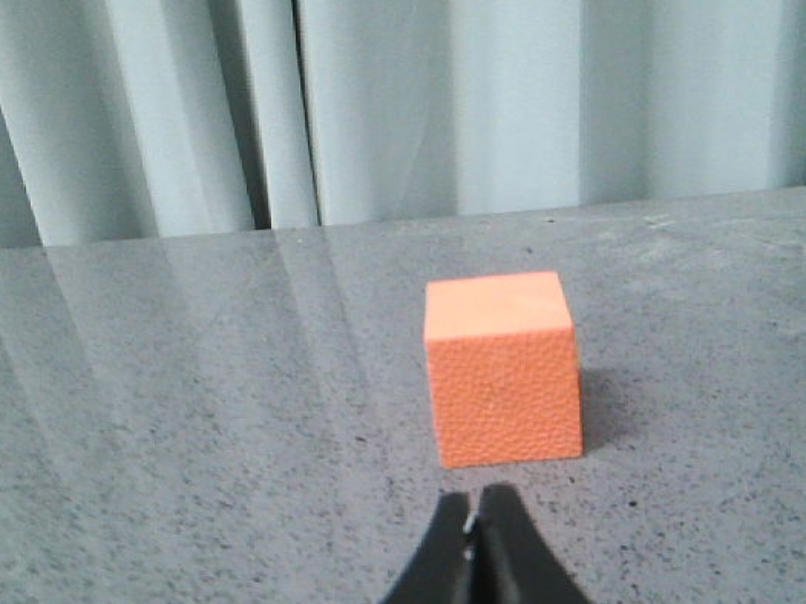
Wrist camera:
Q: how far are the fingertips from the orange cube near x=503, y=368? I need it in cm.
18.0 cm.
